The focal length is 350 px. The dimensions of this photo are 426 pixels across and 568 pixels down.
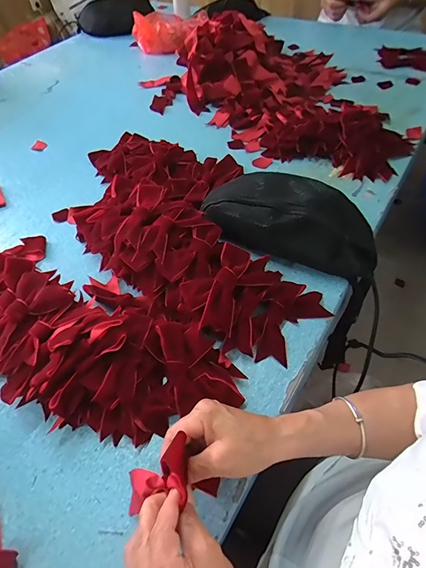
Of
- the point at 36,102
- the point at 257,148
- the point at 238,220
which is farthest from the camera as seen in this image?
the point at 36,102

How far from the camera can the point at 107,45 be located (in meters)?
1.185

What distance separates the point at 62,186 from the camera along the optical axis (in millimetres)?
713

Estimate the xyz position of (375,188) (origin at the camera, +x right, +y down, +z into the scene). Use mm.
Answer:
(292, -172, 628)

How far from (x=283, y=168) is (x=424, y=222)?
35.78 inches

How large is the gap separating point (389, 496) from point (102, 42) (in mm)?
1445

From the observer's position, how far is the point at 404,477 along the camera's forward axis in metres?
0.260

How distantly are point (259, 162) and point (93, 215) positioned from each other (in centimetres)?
35.5

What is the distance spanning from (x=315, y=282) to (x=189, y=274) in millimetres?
194

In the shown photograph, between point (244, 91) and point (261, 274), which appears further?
point (244, 91)

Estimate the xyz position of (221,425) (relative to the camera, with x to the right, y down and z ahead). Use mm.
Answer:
(8, 127, 313)

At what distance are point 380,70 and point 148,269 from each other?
0.836 metres

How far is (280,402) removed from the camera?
41.6 cm

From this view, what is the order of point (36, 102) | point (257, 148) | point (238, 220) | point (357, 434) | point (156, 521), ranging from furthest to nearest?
point (36, 102) > point (257, 148) > point (238, 220) > point (357, 434) > point (156, 521)

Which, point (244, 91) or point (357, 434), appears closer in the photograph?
point (357, 434)

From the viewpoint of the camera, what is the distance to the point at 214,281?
1.474 ft

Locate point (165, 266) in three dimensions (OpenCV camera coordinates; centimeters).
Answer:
(-6.3, -2.3, 45.8)

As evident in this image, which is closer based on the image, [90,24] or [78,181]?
[78,181]

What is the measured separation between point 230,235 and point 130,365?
26.5cm

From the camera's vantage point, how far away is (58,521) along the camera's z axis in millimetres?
359

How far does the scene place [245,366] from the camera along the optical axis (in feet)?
1.474

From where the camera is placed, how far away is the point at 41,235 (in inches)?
24.64

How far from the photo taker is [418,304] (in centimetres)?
124.8
